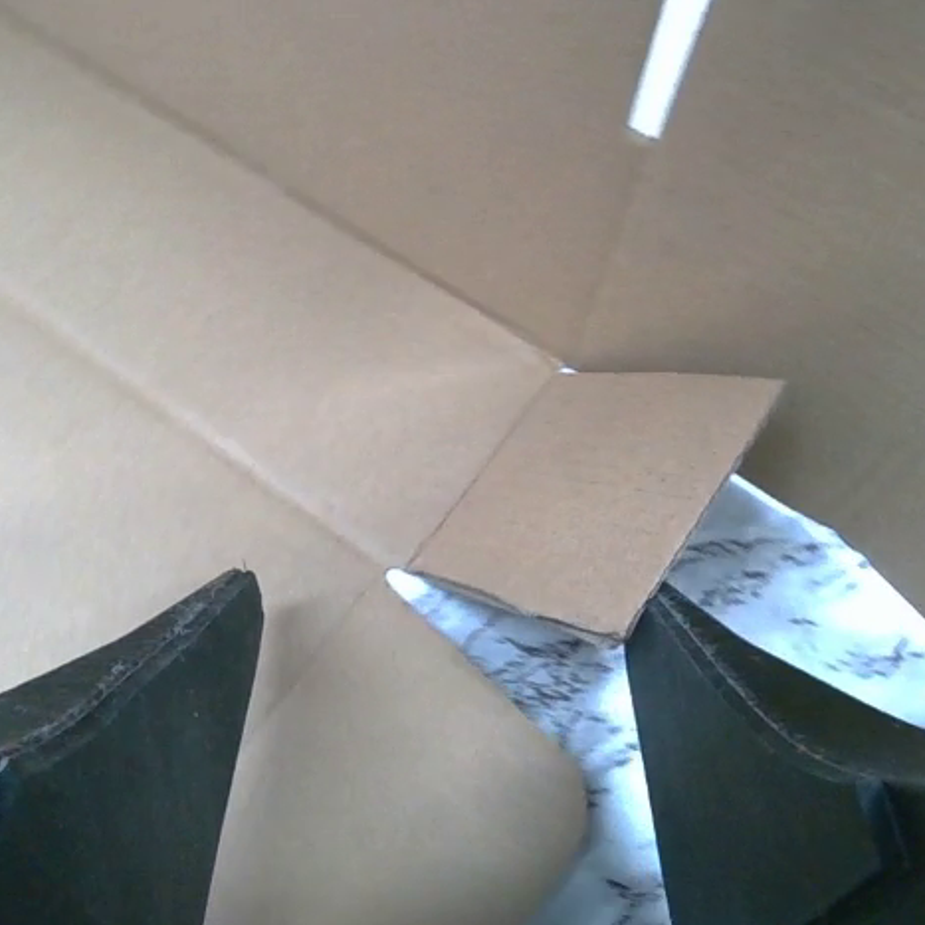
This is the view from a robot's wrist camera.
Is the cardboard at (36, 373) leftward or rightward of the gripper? My answer: left.
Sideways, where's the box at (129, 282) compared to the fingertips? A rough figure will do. Approximately 0.07 m to the left.
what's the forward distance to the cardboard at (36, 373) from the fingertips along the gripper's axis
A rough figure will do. 0.06 m forward.
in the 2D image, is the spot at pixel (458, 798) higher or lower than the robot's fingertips In the 2D image, the spot at pixel (458, 798) appears lower than the robot's fingertips.
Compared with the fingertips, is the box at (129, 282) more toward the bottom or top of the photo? The box at (129, 282) is closer to the top edge than the fingertips.
